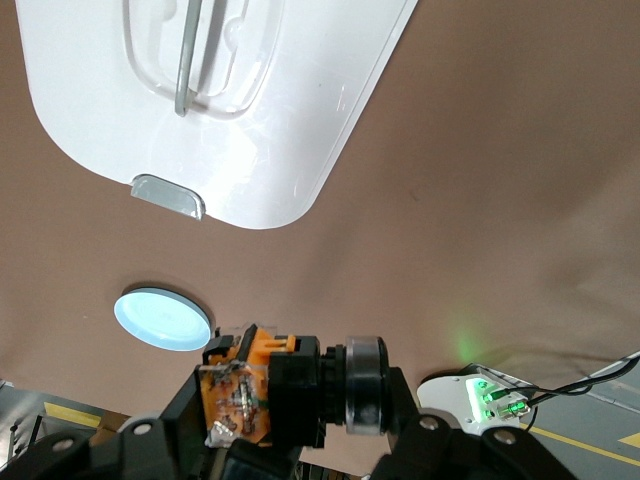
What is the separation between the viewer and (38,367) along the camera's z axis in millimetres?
986

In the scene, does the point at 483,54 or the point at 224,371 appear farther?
the point at 483,54

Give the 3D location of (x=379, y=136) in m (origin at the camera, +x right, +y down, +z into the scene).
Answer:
(0.067, -0.123, 0.451)

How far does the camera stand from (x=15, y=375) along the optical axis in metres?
1.035

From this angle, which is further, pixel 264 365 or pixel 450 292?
pixel 450 292

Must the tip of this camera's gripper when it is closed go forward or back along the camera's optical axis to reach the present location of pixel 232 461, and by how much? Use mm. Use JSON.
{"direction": "back", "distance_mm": 35}

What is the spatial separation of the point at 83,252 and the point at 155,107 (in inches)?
18.75

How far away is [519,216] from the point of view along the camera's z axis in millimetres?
504

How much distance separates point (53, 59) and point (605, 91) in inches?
19.51

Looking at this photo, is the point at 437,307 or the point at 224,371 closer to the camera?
the point at 224,371

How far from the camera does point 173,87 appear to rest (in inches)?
11.12

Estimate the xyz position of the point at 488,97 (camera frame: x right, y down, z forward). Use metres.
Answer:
(0.176, -0.153, 0.407)

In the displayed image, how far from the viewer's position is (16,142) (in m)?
0.516

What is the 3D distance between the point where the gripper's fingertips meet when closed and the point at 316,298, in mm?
503

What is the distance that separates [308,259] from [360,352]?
46.5cm

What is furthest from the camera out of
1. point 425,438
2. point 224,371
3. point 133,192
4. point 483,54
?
point 483,54

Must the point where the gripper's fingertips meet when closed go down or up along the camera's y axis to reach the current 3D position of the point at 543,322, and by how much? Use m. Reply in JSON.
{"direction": "down", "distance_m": 0.075}

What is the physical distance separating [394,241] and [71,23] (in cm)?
43.0

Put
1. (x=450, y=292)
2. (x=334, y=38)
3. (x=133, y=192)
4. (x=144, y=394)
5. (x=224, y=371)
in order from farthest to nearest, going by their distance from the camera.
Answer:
(x=144, y=394), (x=450, y=292), (x=133, y=192), (x=334, y=38), (x=224, y=371)

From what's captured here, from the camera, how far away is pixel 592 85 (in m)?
0.388

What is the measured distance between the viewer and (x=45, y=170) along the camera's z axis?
0.544 meters

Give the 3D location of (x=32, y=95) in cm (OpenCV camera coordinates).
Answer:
(-22.4, -11.3, 29.7)

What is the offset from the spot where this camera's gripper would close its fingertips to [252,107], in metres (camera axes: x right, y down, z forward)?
(-0.041, -0.159, 0.121)

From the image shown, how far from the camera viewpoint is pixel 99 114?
0.300 m

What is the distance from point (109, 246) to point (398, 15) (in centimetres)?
58.7

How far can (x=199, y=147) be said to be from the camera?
31.0 centimetres

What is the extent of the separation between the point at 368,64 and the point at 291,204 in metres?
0.133
